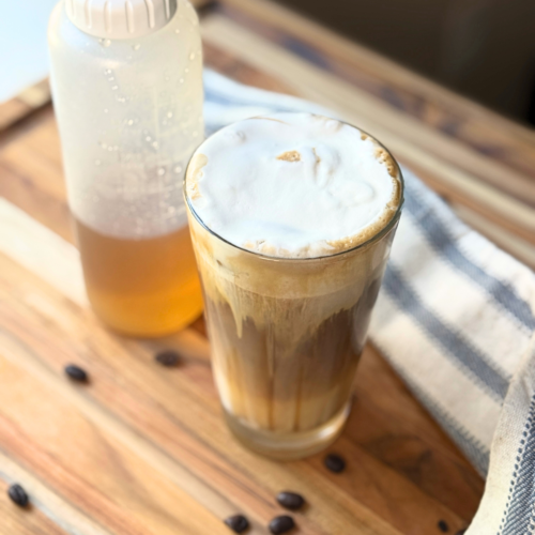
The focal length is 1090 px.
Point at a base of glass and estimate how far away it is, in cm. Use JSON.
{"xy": [289, 439], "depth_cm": 52.6}
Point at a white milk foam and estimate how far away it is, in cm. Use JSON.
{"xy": [293, 184], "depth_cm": 44.4}
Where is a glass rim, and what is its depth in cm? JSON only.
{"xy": [302, 259], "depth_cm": 41.9}
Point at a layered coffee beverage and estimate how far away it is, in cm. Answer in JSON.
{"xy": [291, 268], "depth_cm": 42.5}
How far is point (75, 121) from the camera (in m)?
0.49
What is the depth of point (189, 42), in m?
0.48
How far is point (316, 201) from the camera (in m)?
0.44
